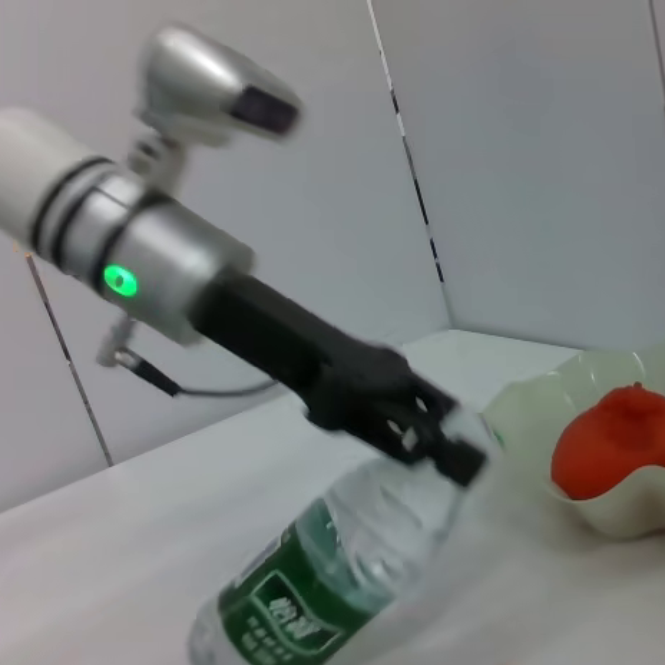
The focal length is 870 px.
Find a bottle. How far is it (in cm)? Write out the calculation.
Position in the image: (364, 541)
Edges: (282, 533), (367, 621)
Size in pixels = √((367 − 282)² + (621 − 533)²) = 122 px
Actual size ≈ 5.4 cm
Distance = focal length × actual size ÷ size in pixels = 870 × 5.4 ÷ 122 = 38.5 cm
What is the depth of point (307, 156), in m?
0.907
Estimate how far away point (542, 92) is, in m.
0.738
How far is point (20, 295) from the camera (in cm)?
80.0
